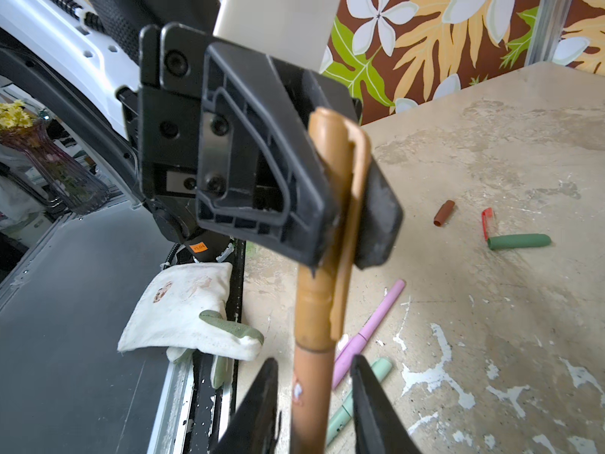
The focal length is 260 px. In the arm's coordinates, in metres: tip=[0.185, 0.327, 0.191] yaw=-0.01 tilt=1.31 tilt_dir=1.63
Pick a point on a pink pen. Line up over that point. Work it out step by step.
Pink pen: at (356, 344)
Where the gripper would land: below the image
Error right in the image ≈ 0.004 m
Error up in the image ≈ 0.084 m
Image right, in the arm's axes = (cos(yaw), sin(yaw)) = (cos(-0.01), sin(-0.01)) = (1.000, -0.010)
Image up, in the arm's axes = (-sin(yaw), cos(yaw)) = (0.010, 1.000)
Move = error right × image right + error up × image up = 0.004 × (1.000, -0.010) + 0.084 × (0.010, 1.000) = (0.005, 0.084) m
New position = tip + move = (0.185, 0.327) + (0.005, 0.084) = (0.190, 0.411) m
Distance to move = √(0.005² + 0.084²) = 0.084 m
Already lined up (within 0.02 m)? 0.084 ≥ 0.02, so no
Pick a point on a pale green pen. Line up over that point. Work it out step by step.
Pale green pen: at (381, 366)
Where the gripper would land: below the image
Error right in the image ≈ 0.026 m
Error up in the image ≈ 0.063 m
Image right, in the arm's axes = (cos(yaw), sin(yaw)) = (cos(-0.01), sin(-0.01)) = (1.000, -0.010)
Image up, in the arm's axes = (-sin(yaw), cos(yaw)) = (0.010, 1.000)
Move = error right × image right + error up × image up = 0.026 × (1.000, -0.010) + 0.063 × (0.010, 1.000) = (0.027, 0.063) m
New position = tip + move = (0.185, 0.327) + (0.027, 0.063) = (0.212, 0.390) m
Distance to move = √(0.027² + 0.063²) = 0.069 m
Already lined up (within 0.02 m)? 0.069 ≥ 0.02, so no
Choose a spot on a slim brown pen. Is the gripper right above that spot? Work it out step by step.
Slim brown pen: at (336, 134)
Where the gripper would land: below the image
Error right in the image ≈ 0.025 m
Error up in the image ≈ 0.023 m
Image right, in the arm's axes = (cos(yaw), sin(yaw)) = (cos(-0.01), sin(-0.01)) = (1.000, -0.010)
Image up, in the arm's axes = (-sin(yaw), cos(yaw)) = (0.010, 1.000)
Move = error right × image right + error up × image up = 0.025 × (1.000, -0.010) + 0.023 × (0.010, 1.000) = (0.025, 0.023) m
New position = tip + move = (0.185, 0.327) + (0.025, 0.023) = (0.210, 0.350) m
Distance to move = √(0.025² + 0.023²) = 0.034 m
Lined up (within 0.02 m)? 0.034 ≥ 0.02, so no
